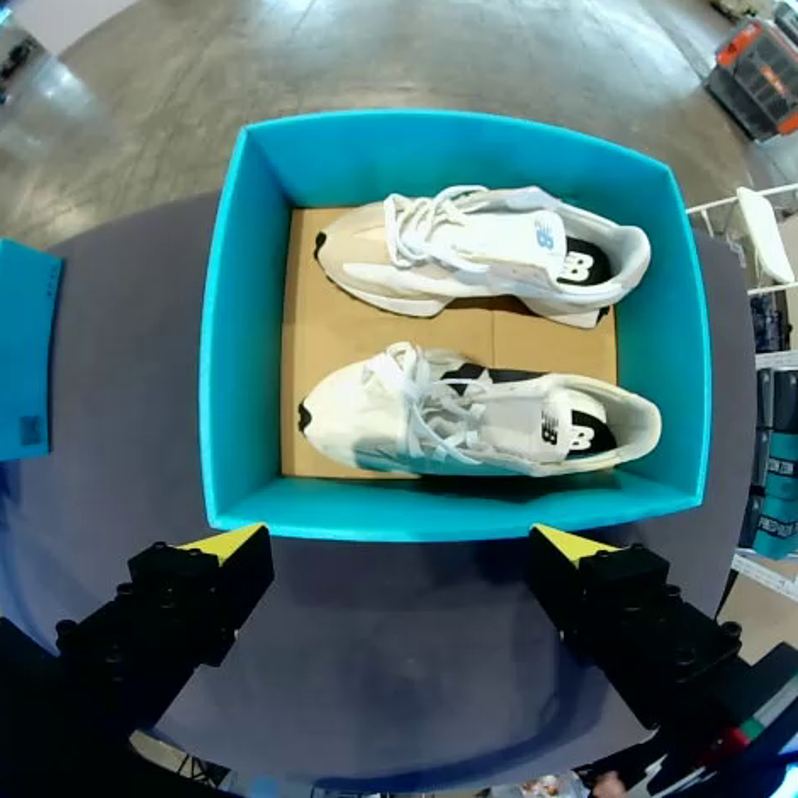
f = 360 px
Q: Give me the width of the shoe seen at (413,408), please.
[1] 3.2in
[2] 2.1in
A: 1
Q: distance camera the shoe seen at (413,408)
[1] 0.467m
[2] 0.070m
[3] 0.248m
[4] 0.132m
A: 3
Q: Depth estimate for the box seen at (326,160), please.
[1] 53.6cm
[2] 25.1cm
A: 2
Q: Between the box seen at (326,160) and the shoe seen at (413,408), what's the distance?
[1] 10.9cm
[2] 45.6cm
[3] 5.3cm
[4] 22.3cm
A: 4
